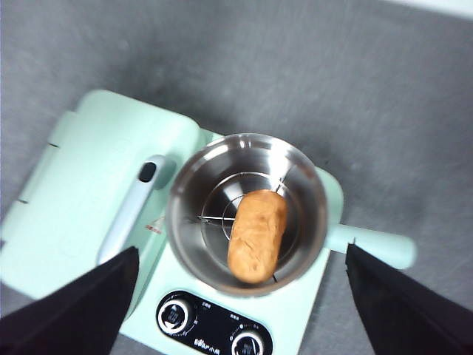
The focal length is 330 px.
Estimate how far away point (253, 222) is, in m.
0.305
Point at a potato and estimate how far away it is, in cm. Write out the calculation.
Location: (259, 227)
Opposite edges: (245, 282), (268, 190)
Apparent size = sqrt((268 - 245)**2 + (282 - 190)**2) = 95 px
Actual size ~ 8.7 cm
Depth = focal length * actual size / apparent size = 330 * 8.7 / 95 = 30.2 cm
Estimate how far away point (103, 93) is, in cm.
41.7
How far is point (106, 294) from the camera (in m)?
0.098
